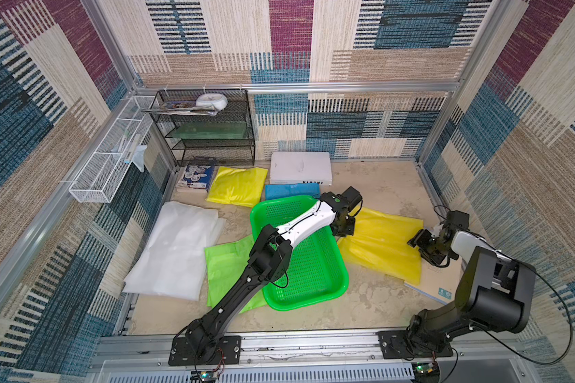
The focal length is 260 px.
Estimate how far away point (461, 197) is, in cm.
100.0
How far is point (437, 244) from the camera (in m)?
0.776
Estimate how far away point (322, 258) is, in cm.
91.8
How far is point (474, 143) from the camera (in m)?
0.917
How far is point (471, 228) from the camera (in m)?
0.945
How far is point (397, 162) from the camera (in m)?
1.248
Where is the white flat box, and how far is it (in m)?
(286, 167), 1.161 m
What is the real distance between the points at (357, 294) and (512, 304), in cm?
46.1
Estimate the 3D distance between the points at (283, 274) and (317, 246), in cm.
28.7
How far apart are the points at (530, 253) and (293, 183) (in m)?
0.793
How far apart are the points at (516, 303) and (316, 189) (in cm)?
73.4
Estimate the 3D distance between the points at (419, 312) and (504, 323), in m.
0.276
